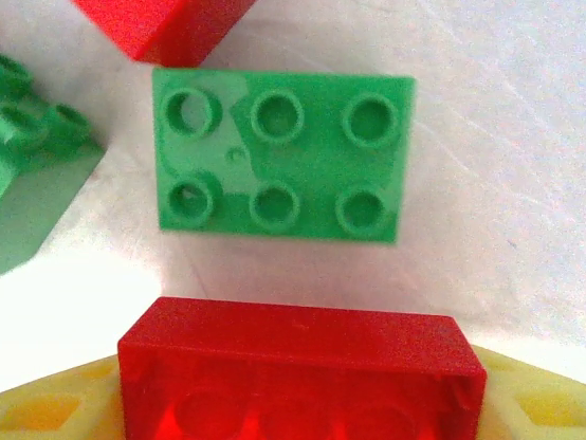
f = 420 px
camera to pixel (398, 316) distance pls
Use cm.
about 8.6 centimetres

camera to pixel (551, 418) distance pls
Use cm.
about 7.2 centimetres

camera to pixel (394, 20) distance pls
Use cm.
about 8.7 centimetres

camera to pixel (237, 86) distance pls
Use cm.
about 7.3 centimetres

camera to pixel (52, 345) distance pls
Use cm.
about 11.5 centimetres

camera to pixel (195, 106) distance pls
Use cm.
about 7.5 centimetres

